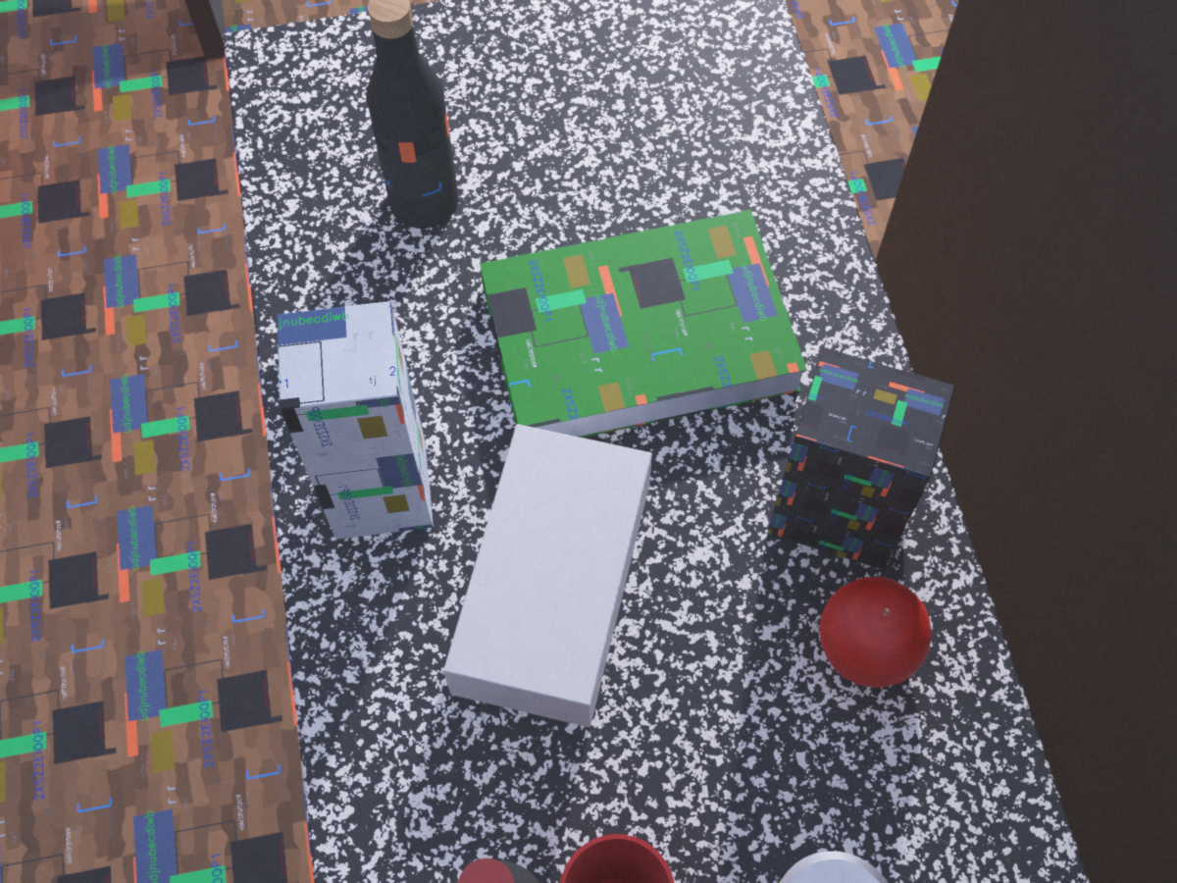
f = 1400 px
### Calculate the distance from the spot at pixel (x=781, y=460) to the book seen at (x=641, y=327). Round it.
15 cm

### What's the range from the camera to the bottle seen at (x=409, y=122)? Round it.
107 cm

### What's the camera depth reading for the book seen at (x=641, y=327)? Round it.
111 cm

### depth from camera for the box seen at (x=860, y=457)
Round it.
91 cm

